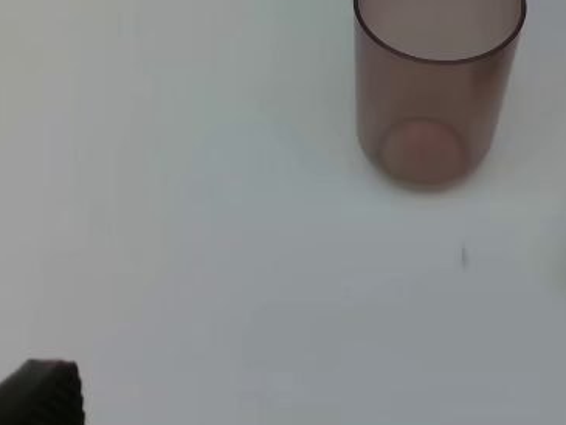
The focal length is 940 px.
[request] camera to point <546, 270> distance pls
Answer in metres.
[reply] I'd estimate 0.421 metres.
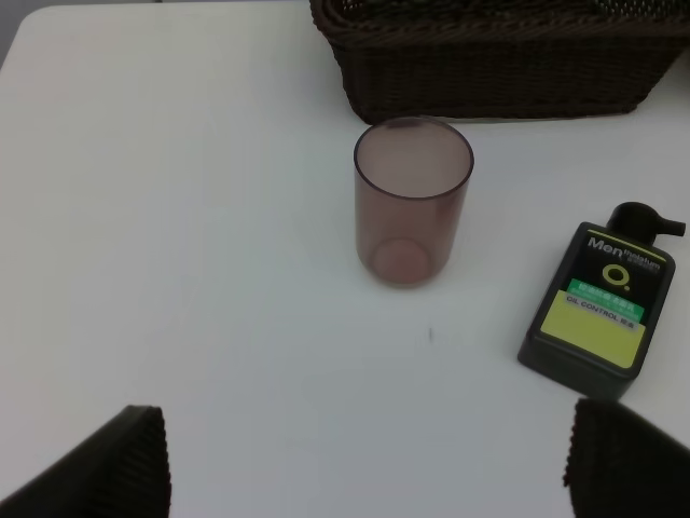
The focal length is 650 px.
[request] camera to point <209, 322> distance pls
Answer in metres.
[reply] I'd estimate 0.435 metres.
